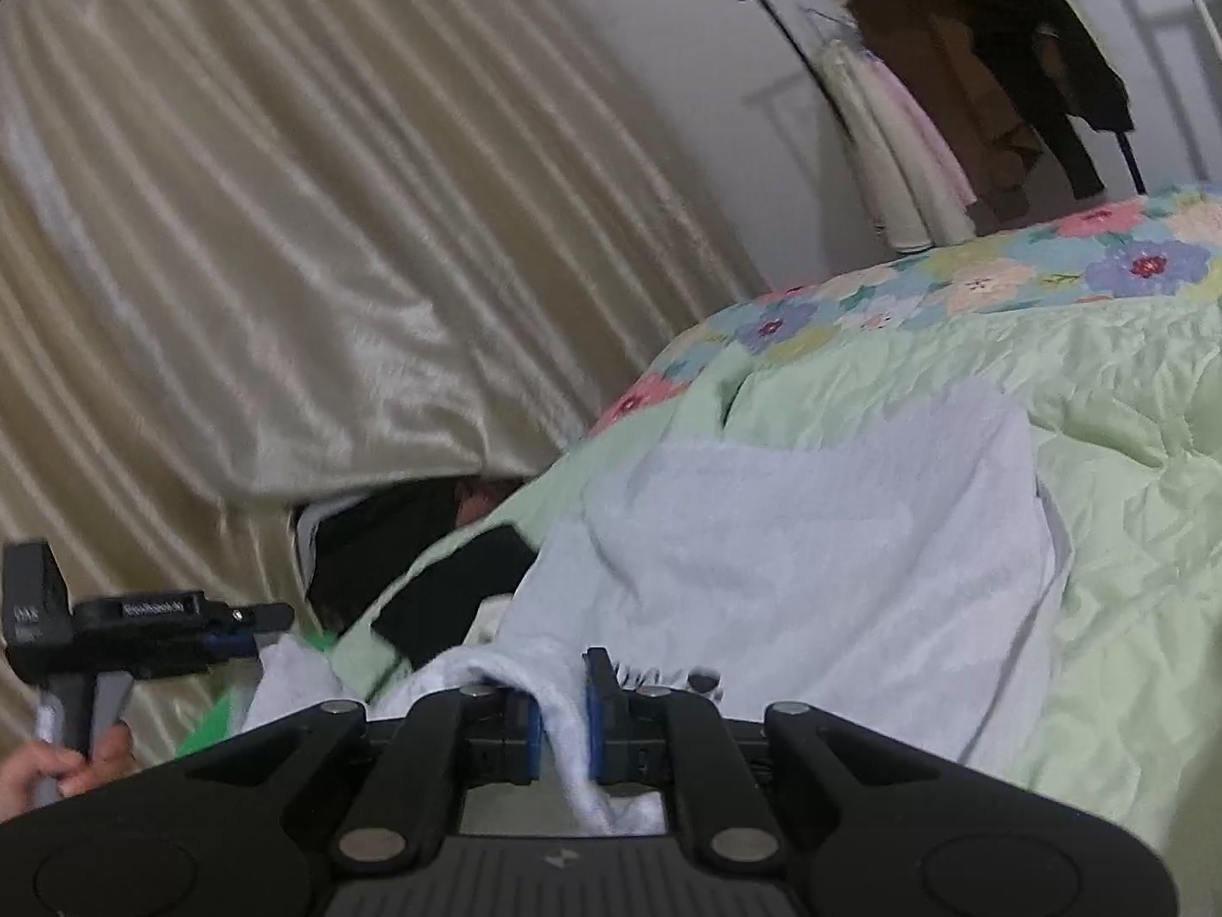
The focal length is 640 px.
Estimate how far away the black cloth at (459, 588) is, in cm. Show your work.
Physical size ≈ 19.2 cm
Opposite edges: (397, 650), (517, 532)
Size in pixels = √((517 - 397)² + (650 - 532)²) = 168 px
Distance from the camera = focal length · physical size / size in pixels = 640 · 19.2 / 168 = 73.1 cm
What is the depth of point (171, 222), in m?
0.900
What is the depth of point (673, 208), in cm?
148.2
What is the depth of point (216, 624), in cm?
33.3
